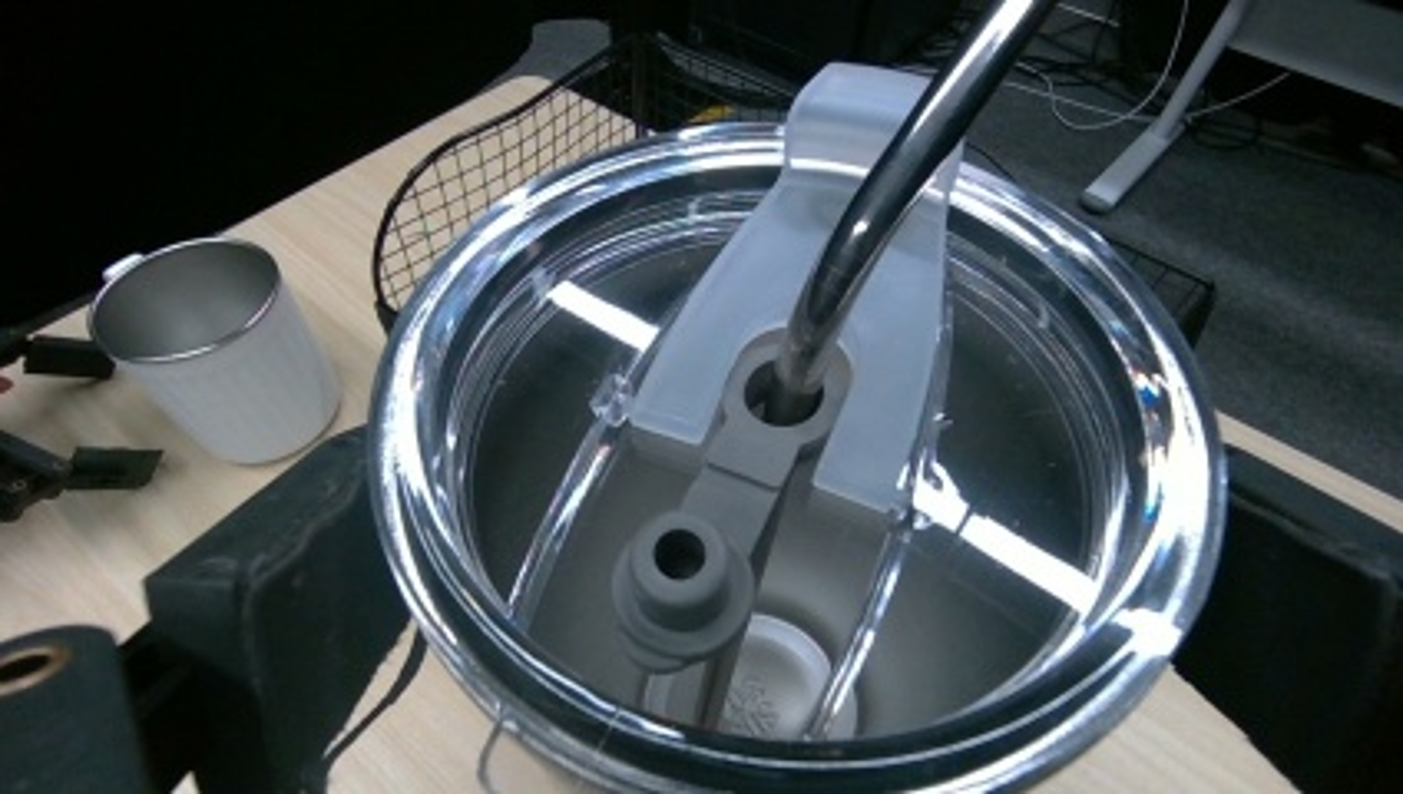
1. Say the depth of the white mug.
39.5 cm
2. Okay, and how long is the white mug?
12.2 cm
